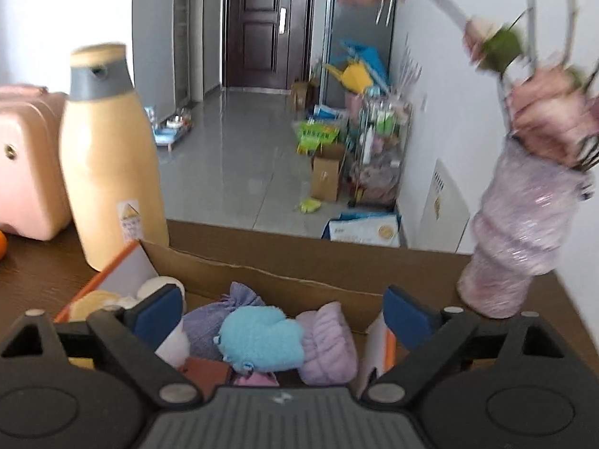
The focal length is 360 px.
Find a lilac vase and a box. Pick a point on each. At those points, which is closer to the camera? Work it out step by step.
Lilac vase: pixel (530, 202), depth ≈ 34.0 cm
Box: pixel (329, 155), depth ≈ 219.4 cm
Depths: 34.0 < 219.4
Closer: lilac vase
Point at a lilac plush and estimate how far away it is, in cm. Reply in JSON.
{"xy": [329, 344], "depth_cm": 32.8}
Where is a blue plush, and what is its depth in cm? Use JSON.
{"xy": [258, 337], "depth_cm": 32.1}
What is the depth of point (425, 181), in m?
1.52
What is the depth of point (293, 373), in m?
0.34
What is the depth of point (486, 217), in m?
0.41
